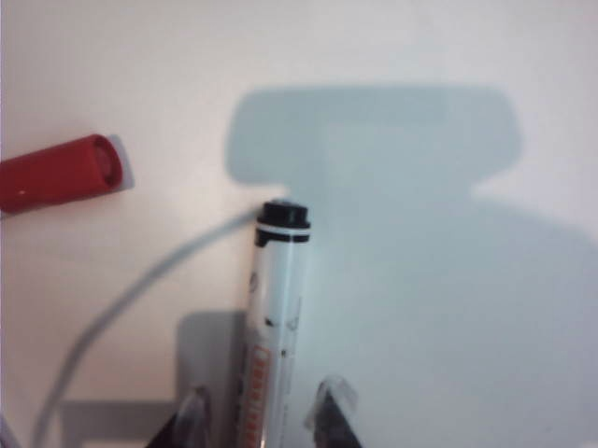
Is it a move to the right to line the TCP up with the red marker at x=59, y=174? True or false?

False

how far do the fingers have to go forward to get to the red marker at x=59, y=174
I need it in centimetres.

3.9 centimetres

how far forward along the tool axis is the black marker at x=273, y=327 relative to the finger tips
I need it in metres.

0.021 metres

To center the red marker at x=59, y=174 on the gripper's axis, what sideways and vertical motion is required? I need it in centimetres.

5.6 centimetres left; 3.4 centimetres up

